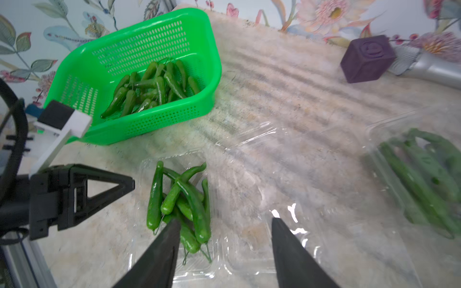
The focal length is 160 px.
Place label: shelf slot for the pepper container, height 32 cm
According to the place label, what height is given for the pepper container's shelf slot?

32 cm

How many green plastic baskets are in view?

One

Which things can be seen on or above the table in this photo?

Green peppers, a green basket, clear plastic containers, a purple cube, a black gripper

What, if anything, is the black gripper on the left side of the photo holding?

Nothing

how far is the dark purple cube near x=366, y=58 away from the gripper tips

385 mm in a straight line.

